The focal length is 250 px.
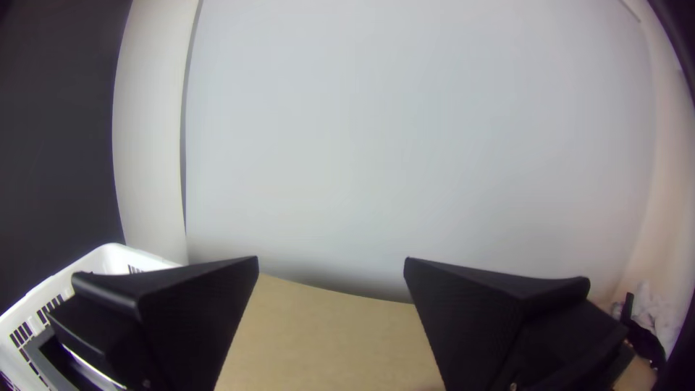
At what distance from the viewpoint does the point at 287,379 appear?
26.6 cm

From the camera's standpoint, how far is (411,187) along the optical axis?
0.578 meters

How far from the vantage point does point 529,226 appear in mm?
518

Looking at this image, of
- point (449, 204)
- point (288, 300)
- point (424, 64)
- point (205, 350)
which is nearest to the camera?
point (205, 350)

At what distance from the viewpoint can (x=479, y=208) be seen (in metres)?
0.545

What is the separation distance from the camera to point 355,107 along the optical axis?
0.563m

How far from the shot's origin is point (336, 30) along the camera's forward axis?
1.712ft

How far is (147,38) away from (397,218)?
116.9cm

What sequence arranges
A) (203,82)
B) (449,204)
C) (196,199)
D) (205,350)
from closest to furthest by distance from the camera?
(205,350)
(449,204)
(203,82)
(196,199)

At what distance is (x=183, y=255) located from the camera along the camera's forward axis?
33.81 inches

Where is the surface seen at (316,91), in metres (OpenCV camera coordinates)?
(-0.033, -0.269, 0.577)

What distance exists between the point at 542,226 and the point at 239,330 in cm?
76.7

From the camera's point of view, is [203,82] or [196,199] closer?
[203,82]

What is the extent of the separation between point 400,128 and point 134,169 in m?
1.054

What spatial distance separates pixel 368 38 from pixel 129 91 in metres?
0.989

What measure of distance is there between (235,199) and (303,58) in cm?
45.0

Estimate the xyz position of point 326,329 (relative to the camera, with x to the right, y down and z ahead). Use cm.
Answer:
(-0.6, 21.0, 37.0)

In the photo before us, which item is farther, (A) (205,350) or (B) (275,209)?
(B) (275,209)

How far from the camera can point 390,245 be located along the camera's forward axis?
631mm

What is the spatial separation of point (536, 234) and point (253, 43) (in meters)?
0.962

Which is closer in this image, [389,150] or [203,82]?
[389,150]

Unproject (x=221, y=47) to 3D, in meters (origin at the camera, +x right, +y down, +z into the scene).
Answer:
(-0.331, -0.465, 0.603)

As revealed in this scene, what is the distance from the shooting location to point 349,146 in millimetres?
592
